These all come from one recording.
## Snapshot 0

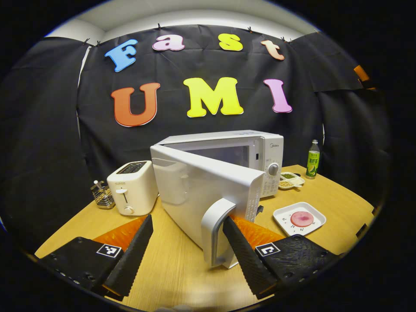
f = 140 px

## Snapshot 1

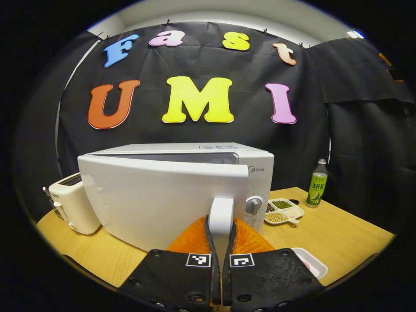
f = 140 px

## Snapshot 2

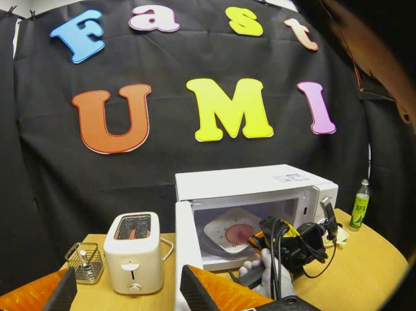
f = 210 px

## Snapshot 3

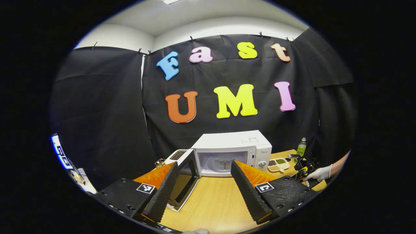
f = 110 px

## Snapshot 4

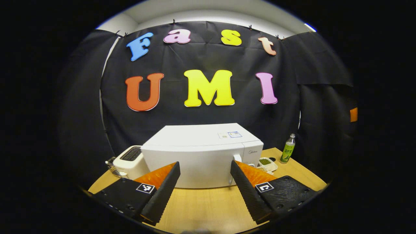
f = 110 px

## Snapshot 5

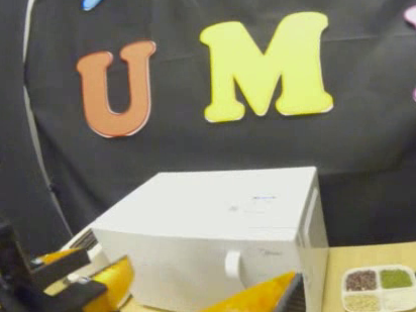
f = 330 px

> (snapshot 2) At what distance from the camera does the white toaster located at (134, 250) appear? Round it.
13 inches
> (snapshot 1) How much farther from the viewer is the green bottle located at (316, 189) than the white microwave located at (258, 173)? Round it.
5 inches
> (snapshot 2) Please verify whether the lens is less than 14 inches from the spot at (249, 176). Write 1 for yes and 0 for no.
0
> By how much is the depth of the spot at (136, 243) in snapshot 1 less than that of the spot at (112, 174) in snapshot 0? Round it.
7 inches
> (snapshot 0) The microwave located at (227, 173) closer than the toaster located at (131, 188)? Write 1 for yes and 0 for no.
1
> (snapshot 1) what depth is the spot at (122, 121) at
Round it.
22 inches
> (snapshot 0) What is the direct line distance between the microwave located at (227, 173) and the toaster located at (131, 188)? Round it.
13 inches
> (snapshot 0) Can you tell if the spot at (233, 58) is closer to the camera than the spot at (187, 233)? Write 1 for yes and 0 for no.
0
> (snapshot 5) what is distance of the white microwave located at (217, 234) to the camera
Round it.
20 inches
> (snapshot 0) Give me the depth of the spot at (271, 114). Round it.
31 inches
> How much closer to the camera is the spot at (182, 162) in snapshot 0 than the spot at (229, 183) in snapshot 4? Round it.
5 inches
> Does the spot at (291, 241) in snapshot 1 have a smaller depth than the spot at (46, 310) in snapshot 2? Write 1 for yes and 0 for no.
0
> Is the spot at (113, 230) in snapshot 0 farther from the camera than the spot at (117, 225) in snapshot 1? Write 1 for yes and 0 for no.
0
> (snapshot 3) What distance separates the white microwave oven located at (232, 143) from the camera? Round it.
20 inches
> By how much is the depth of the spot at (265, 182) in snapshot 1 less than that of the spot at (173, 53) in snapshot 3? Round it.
24 inches
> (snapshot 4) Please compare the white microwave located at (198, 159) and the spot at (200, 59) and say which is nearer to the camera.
the white microwave located at (198, 159)
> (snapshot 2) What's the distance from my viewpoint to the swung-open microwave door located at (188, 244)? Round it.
9 inches
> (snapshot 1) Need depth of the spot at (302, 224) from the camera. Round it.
11 inches
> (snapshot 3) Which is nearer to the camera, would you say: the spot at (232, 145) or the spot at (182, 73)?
the spot at (232, 145)
